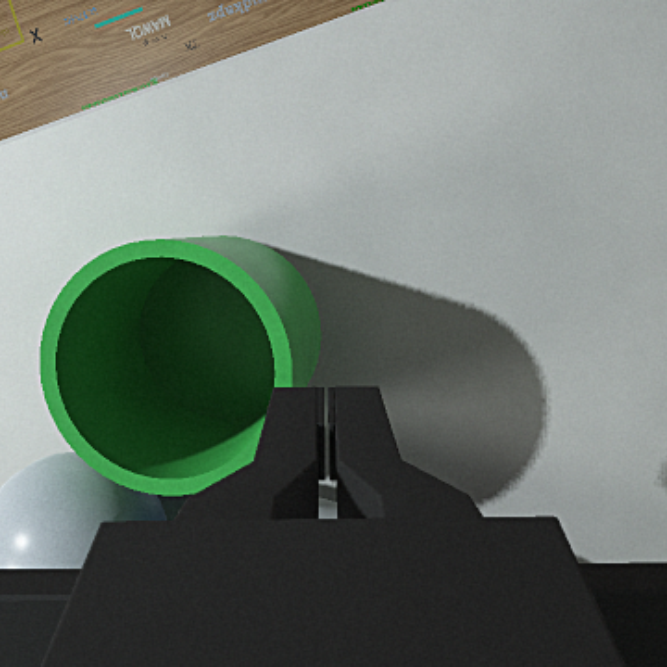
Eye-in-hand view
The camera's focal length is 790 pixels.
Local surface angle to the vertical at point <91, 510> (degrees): 38°
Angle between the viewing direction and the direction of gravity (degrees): 9°
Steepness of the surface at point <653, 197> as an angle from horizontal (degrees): 0°
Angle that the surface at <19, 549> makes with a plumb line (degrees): 68°
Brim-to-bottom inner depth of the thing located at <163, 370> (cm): 6 centimeters
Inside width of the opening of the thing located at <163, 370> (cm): 6 centimeters
